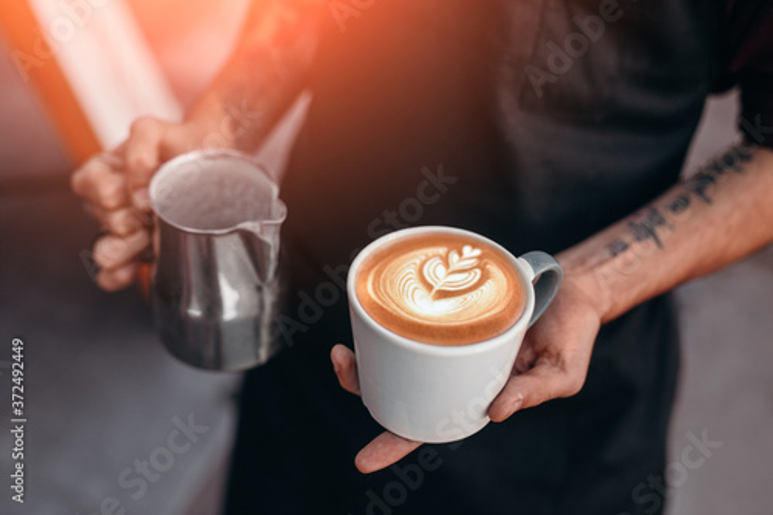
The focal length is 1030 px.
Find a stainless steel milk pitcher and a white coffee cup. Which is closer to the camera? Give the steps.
Stainless steel milk pitcher: at (215, 259), depth: about 54.0 cm
White coffee cup: at (442, 370), depth: about 46.4 cm
Comparison: 46.4 < 54.0
Closer to the camera: white coffee cup
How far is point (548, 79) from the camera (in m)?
0.567
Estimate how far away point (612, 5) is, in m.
0.552
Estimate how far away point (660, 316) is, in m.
0.637
